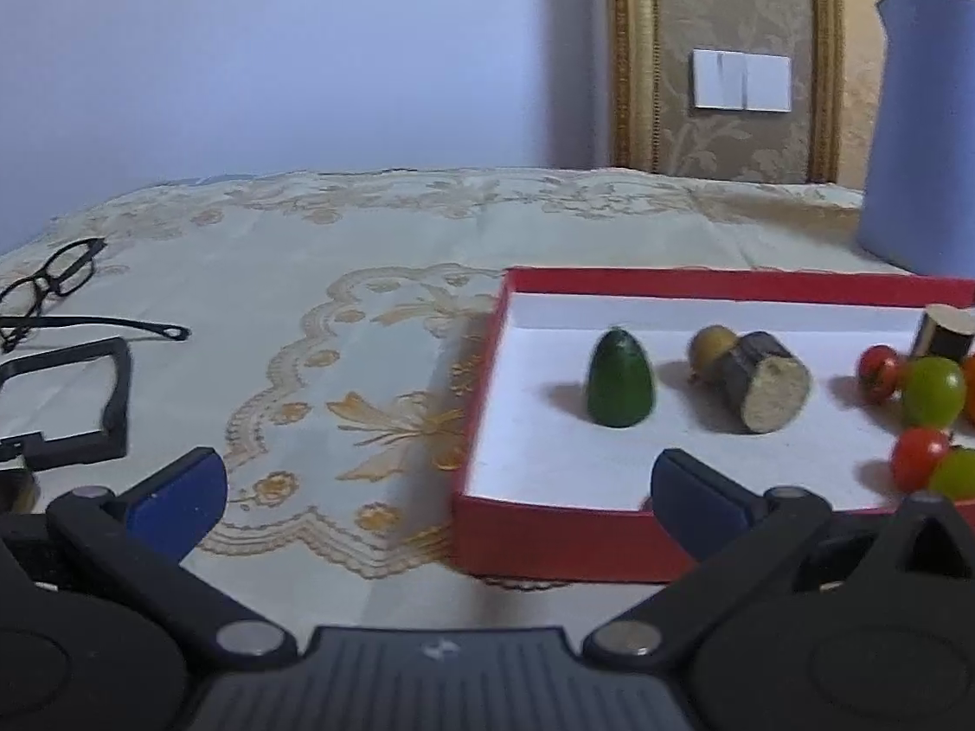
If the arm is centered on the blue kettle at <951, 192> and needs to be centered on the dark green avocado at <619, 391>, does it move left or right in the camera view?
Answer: Left
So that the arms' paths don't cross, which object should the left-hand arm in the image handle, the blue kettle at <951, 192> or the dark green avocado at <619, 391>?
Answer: The dark green avocado
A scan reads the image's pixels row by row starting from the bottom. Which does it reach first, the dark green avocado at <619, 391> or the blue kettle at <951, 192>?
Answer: The dark green avocado
